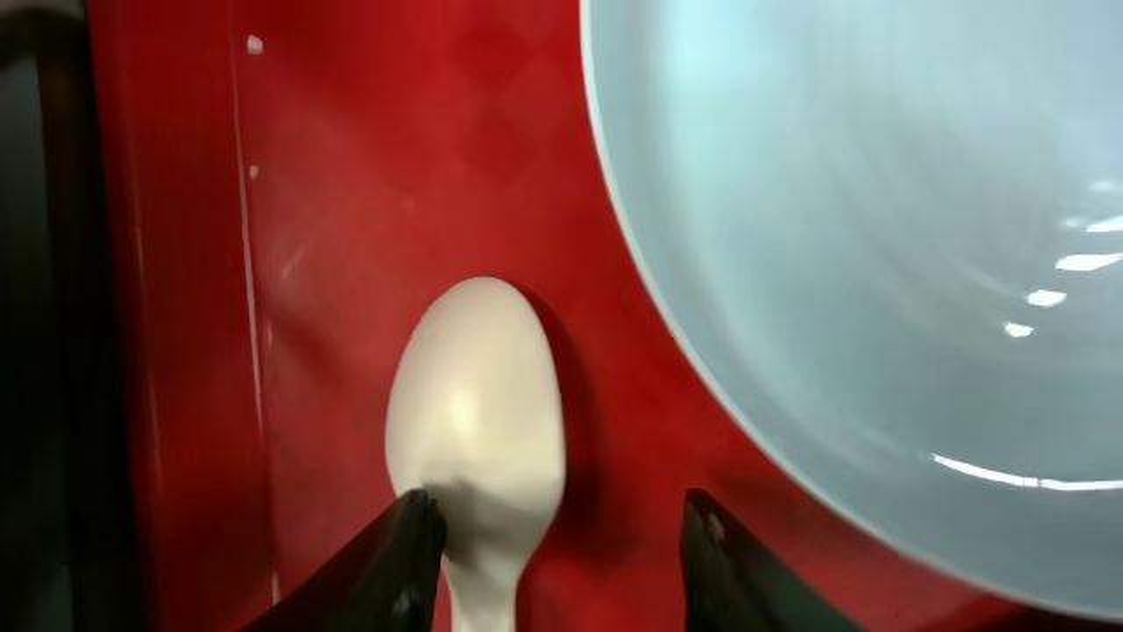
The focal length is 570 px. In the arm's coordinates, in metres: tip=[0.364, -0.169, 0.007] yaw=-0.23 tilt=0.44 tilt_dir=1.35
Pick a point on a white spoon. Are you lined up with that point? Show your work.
White spoon: at (478, 422)
Where the gripper would land: (556, 519)
Offset right in the image ~ -0.013 m
Offset up in the image ~ 0.017 m
Image right, in the arm's axes = (cos(yaw), sin(yaw)) = (cos(-0.23), sin(-0.23)) = (0.974, -0.228)
Image up, in the arm's axes = (-sin(yaw), cos(yaw)) = (0.228, 0.974)
Move = offset right * image right + offset up * image up = -0.013 * (0.974, -0.228) + 0.017 * (0.228, 0.974) = (-0.009, 0.020) m
Target = tip + move = (0.364, -0.169) + (-0.009, 0.020) = (0.355, -0.149) m
Distance to move = sqrt((-0.009)**2 + 0.020**2) = 0.022 m
Lined up (within 0.02 m)? 0.022 >= 0.02, so no
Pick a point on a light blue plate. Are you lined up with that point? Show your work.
Light blue plate: at (878, 229)
Where the gripper would land: (556, 519)
Offset right in the image ~ 0.058 m
Offset up in the image ~ 0.051 m
Image right, in the arm's axes = (cos(yaw), sin(yaw)) = (cos(-0.23), sin(-0.23)) = (0.974, -0.228)
Image up, in the arm's axes = (-sin(yaw), cos(yaw)) = (0.228, 0.974)
Move = offset right * image right + offset up * image up = 0.058 * (0.974, -0.228) + 0.051 * (0.228, 0.974) = (0.068, 0.036) m
Target = tip + move = (0.364, -0.169) + (0.068, 0.036) = (0.432, -0.133) m
Distance to move = sqrt(0.068**2 + 0.036**2) = 0.077 m
Lined up (within 0.02 m)? 0.077 >= 0.02, so no
